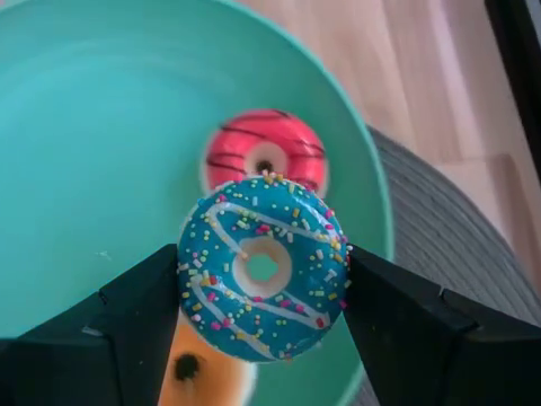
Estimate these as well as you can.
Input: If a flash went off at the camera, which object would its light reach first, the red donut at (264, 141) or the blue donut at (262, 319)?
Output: The blue donut.
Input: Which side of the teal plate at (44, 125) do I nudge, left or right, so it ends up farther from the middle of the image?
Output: Right.
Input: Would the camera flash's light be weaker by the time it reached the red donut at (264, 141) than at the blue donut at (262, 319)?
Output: Yes.
